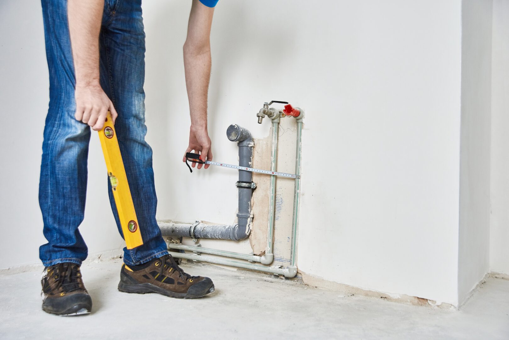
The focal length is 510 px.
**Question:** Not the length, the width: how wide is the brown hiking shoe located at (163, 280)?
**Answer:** 0.4 ft.

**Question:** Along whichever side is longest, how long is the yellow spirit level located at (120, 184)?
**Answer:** 1.2 ft.

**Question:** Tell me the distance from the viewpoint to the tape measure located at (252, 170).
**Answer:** 6.1 ft.

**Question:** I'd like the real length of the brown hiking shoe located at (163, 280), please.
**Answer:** 0.9 ft.

